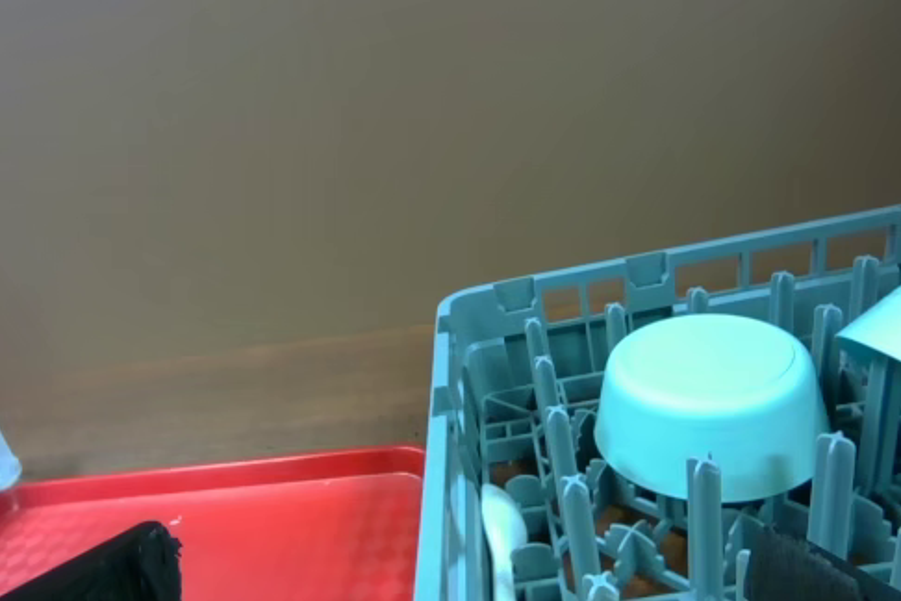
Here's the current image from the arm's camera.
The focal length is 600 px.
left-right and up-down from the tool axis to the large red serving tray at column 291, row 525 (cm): left: 11.3, then down: 20.9
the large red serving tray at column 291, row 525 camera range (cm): 39.4
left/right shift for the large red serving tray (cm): left: 11.3
